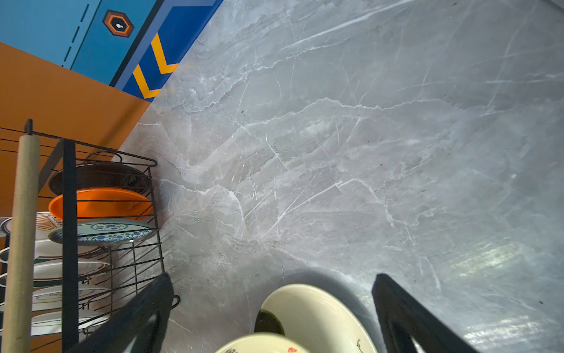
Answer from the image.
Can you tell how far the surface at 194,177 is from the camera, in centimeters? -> It's about 37.9 cm away.
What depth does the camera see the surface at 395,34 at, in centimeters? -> Around 22.3 cm.
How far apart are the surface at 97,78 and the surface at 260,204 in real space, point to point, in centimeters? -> The distance is about 46.1 cm.
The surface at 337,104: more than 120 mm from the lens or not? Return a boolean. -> True
